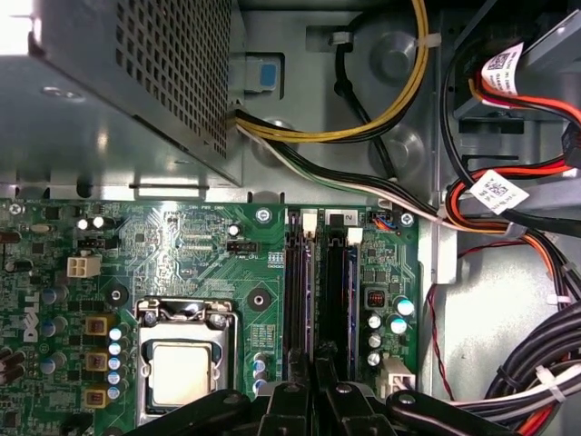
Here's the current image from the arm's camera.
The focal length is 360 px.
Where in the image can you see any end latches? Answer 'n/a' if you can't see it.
(x=353, y=236)

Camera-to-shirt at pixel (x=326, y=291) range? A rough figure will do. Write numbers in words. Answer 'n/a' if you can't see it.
n/a

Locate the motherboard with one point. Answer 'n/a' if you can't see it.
(x=182, y=255)

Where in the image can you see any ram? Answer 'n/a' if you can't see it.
(x=349, y=301)

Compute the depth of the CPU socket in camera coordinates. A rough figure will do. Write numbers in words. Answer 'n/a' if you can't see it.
One hundred eighty millimetres.

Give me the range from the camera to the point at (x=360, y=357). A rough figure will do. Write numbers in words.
One hundred seventy-three millimetres.

